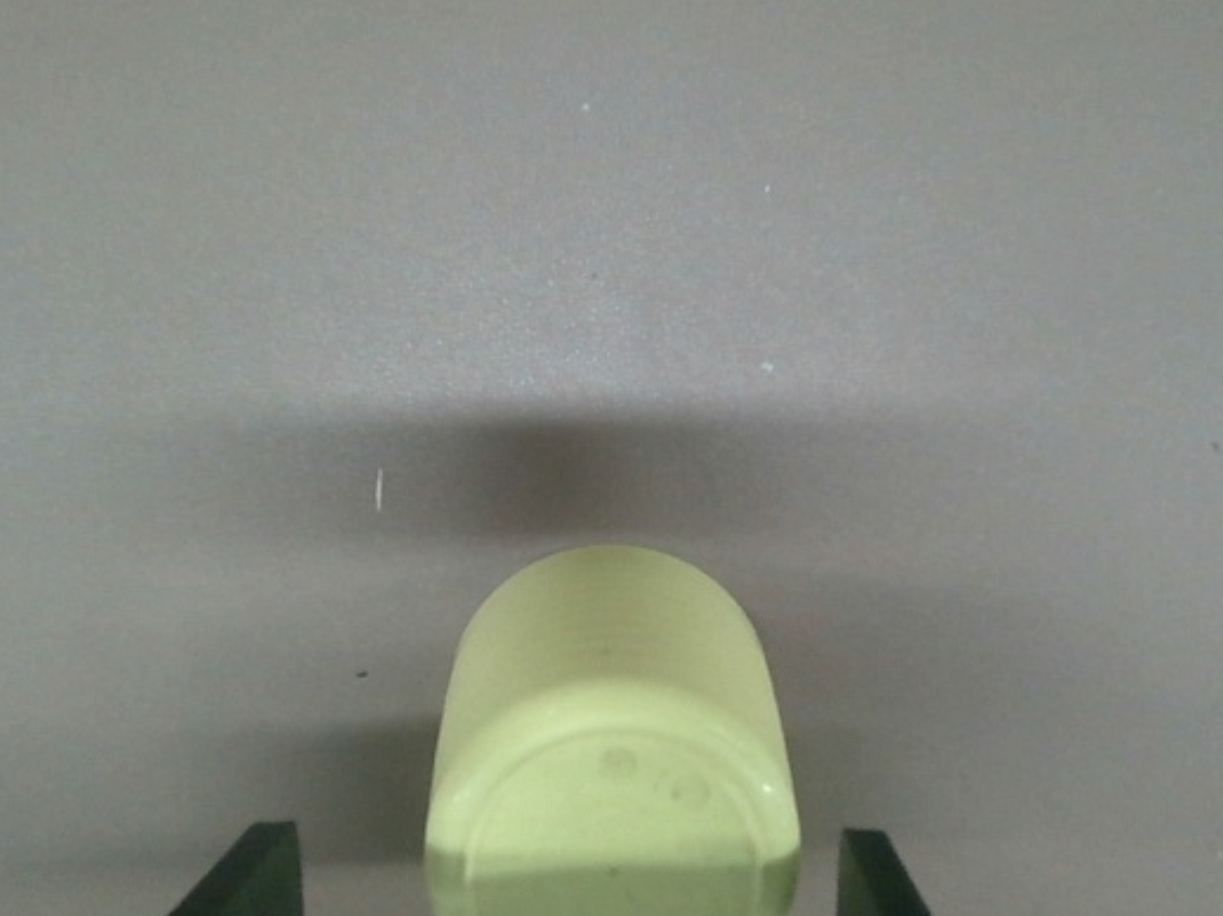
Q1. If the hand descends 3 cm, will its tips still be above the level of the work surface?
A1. yes

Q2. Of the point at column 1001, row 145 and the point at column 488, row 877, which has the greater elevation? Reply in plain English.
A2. Of the point at column 1001, row 145 and the point at column 488, row 877, the point at column 488, row 877 is higher.

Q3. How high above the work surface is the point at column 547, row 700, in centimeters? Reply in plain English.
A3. The point at column 547, row 700 is 7.8 cm above the work surface.

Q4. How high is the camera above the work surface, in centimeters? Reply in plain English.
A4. The camera is 21.0 cm above the work surface.

